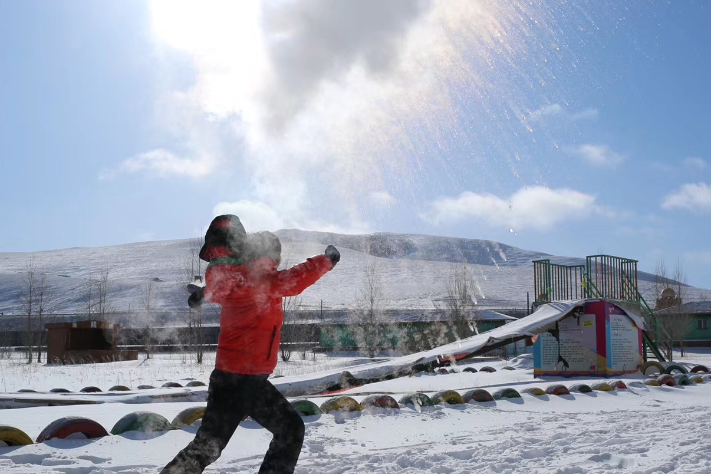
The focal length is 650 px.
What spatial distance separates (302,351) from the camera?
42.8 m

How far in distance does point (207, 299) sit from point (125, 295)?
266 feet

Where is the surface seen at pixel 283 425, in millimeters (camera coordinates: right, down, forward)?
(-400, 1047, 3595)

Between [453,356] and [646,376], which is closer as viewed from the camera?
[453,356]

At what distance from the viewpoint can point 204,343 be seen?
5047 centimetres

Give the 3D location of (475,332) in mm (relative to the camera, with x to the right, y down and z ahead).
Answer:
(7033, 5631, 37856)

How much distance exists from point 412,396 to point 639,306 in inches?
442

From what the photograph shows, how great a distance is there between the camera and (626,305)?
1671 centimetres

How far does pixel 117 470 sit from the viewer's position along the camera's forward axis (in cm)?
448

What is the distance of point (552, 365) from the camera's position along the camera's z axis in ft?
53.3

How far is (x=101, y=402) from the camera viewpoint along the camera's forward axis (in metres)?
9.11

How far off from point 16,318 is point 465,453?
66977 mm

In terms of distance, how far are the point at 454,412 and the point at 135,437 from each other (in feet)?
13.0

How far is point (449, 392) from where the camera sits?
8939 mm

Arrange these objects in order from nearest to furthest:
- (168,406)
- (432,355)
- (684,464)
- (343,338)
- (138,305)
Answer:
1. (684,464)
2. (168,406)
3. (432,355)
4. (343,338)
5. (138,305)

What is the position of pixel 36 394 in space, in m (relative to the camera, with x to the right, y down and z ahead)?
(-4.49, 2.23, 9.23)

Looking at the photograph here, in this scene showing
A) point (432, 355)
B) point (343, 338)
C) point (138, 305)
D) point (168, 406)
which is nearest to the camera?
point (168, 406)

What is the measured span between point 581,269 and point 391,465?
15614mm

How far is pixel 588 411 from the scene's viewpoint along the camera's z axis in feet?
28.1

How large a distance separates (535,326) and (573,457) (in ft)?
28.7

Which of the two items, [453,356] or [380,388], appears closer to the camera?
[453,356]

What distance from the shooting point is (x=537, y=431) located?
259 inches

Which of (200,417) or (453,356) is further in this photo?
(453,356)
